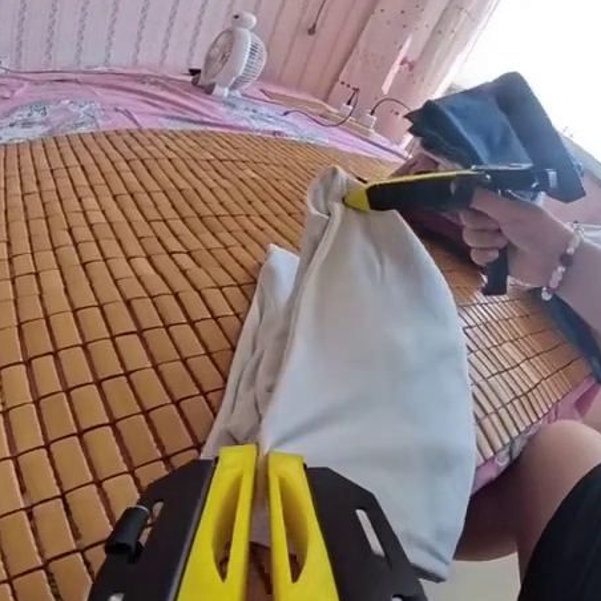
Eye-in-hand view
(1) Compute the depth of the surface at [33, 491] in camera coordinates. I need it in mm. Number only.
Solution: 185
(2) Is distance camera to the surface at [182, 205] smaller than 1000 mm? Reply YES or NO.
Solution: YES
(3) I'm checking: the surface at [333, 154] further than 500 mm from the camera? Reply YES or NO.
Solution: YES
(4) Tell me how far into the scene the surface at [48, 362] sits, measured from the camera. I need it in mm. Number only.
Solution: 267
